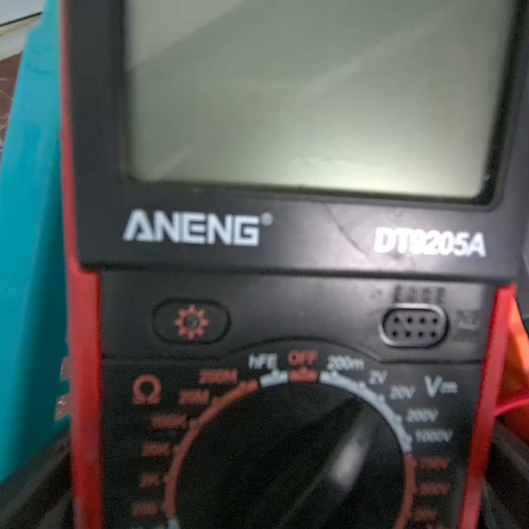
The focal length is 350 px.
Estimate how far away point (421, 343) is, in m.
0.065
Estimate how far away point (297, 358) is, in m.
0.063
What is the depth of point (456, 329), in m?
0.066
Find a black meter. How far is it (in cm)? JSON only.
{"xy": [309, 74], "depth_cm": 5.8}
